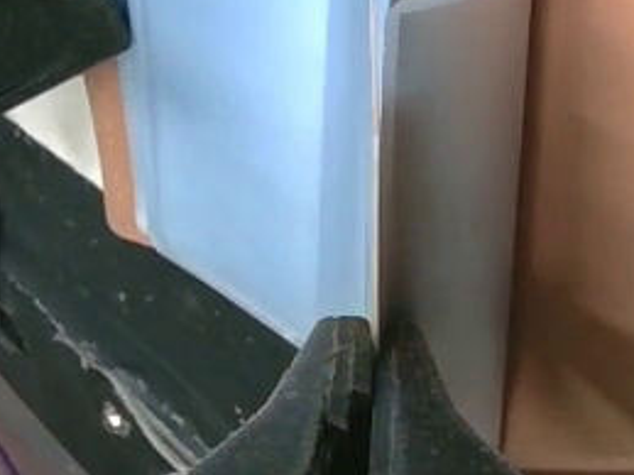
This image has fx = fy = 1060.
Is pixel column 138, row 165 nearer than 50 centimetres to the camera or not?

Yep.

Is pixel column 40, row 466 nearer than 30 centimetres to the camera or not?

Nope.

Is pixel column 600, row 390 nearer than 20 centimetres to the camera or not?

Yep.

